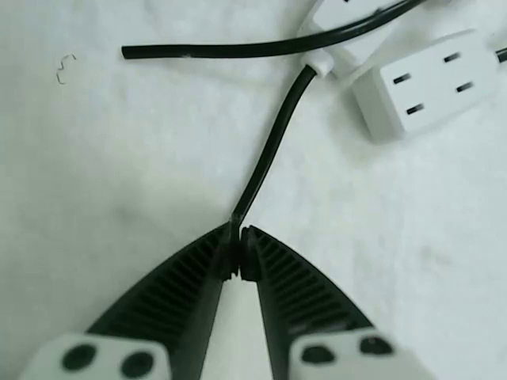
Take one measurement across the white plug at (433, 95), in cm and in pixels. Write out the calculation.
Physical size ≈ 2.6 cm
Edge pixels: (415, 52), (444, 119)
Size in the image = √((444 − 415)² + (119 − 52)²) = 73 px
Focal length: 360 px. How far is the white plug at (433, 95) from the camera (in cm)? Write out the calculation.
Depth = focal length × physical size ÷ size in the image = 360 × 2.6 ÷ 73 = 12.8 cm
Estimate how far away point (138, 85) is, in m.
0.139
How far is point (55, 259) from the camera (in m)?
0.133
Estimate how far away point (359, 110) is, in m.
0.145
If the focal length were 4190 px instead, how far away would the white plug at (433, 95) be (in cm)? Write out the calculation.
Depth = focal length × physical size ÷ size in the image = 4190 × 2.6 ÷ 73 = 149.2 cm
